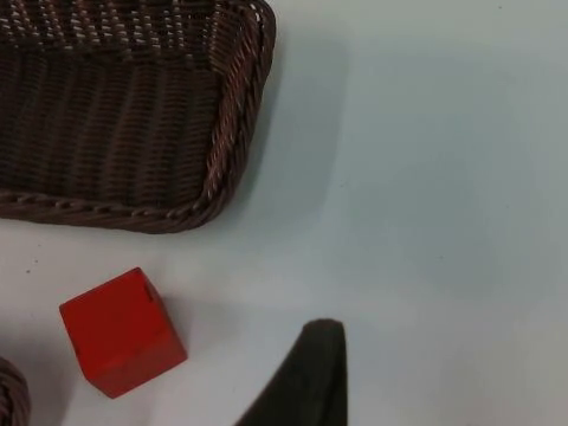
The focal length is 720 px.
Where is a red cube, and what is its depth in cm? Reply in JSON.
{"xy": [124, 340], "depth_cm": 40.6}
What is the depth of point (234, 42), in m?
0.521
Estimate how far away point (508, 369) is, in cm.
44.4
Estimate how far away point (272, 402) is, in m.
0.086
